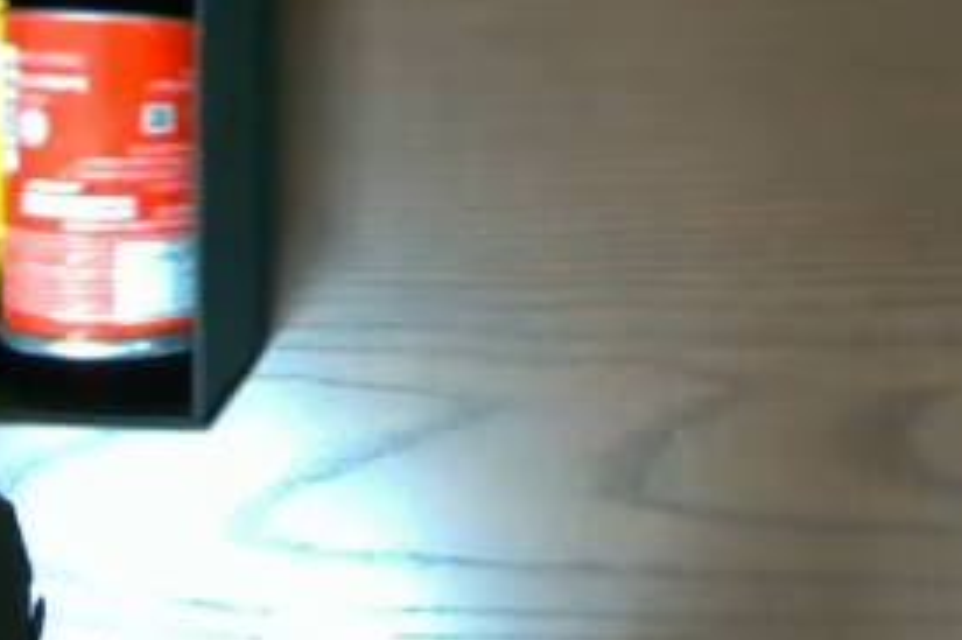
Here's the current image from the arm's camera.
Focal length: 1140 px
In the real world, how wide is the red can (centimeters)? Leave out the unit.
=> 5.3
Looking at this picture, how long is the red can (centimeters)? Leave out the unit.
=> 10.2
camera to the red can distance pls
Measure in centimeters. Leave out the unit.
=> 33.1
